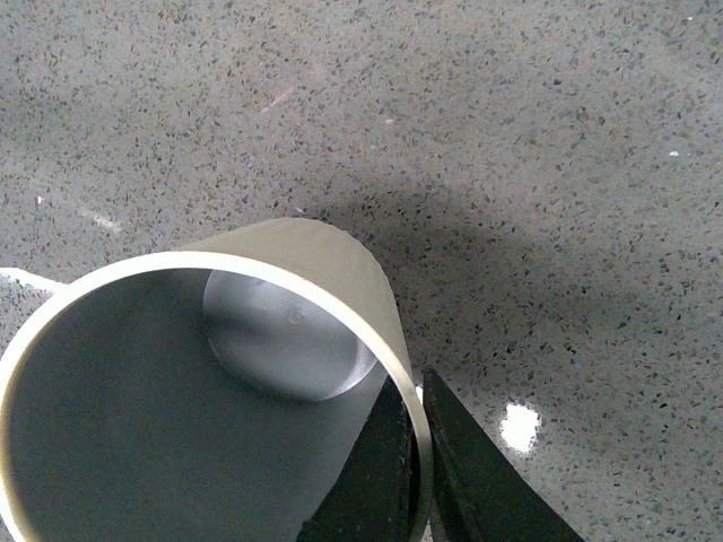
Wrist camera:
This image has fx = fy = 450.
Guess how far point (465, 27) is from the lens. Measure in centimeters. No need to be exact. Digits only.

19

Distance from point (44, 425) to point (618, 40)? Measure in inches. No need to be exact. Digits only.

9

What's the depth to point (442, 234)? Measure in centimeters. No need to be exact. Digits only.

19

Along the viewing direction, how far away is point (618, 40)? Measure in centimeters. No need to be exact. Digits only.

18

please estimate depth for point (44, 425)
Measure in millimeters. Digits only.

86

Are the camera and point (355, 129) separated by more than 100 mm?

Yes.

